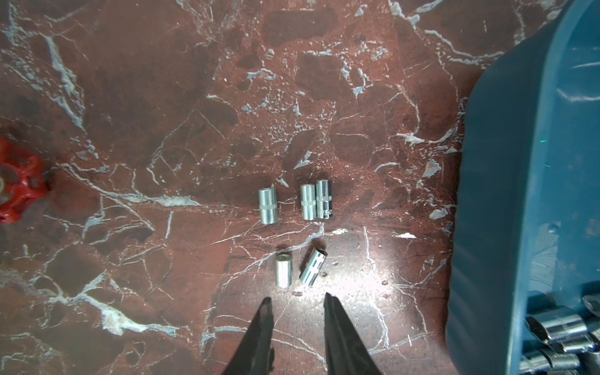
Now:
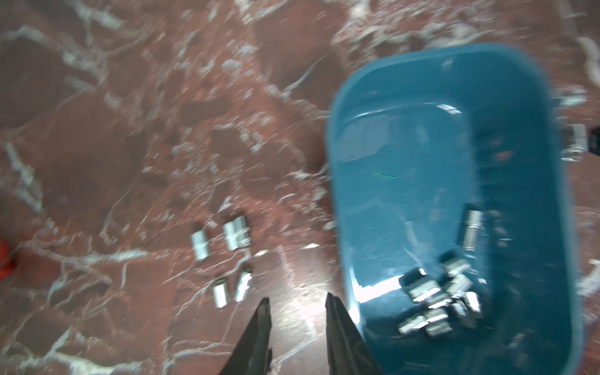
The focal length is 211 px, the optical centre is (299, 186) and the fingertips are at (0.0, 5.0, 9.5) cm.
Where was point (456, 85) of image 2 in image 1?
out of view
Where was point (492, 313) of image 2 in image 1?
out of view
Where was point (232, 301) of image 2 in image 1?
[296, 282]
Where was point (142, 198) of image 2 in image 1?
[202, 134]
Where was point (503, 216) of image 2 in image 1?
out of view
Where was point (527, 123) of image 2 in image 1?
out of view
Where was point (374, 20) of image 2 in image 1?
out of view
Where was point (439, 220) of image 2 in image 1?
[595, 236]
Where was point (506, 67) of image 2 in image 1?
out of view
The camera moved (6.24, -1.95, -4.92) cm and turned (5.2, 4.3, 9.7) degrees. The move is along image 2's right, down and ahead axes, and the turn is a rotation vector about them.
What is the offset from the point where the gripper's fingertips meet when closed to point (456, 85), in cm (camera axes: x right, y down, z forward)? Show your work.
Same point in image 1: out of view, so can't triangulate
Depth: about 18.2 cm
Right of the camera: about 13.6 cm
Down from the camera: about -8.2 cm
Offset = (right, down, depth) - fingertips = (13.6, -8.2, 18.2) - (0.0, 5.0, 9.5) = (13.6, -13.2, 8.7) cm
Between the fingers? no
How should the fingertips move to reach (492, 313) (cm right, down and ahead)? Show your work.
Same point in image 1: out of view, so can't triangulate
Depth: about 20.3 cm
Right of the camera: about 18.7 cm
Down from the camera: about 11.5 cm
Offset = (right, down, depth) - fingertips = (18.7, 11.5, 20.3) - (0.0, 5.0, 9.5) = (18.7, 6.5, 10.8) cm
Between the fingers? no
